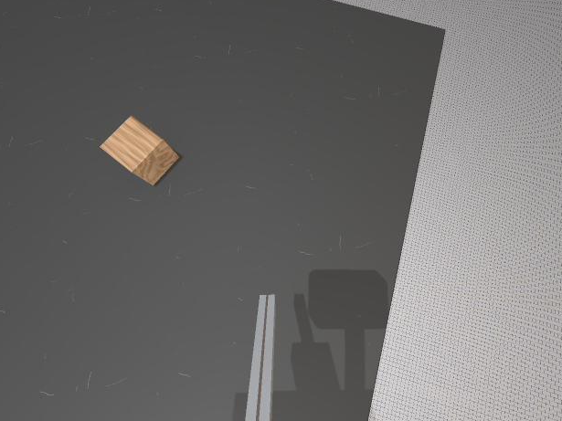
In this image, the depth of the cube at <140, 151> is roughly 22.9 centimeters.
The spot at <440, 333> appears at a camera distance of 98.8 centimeters.
Looking through the camera, the spot at <320, 332> is about 23.9 centimeters away.
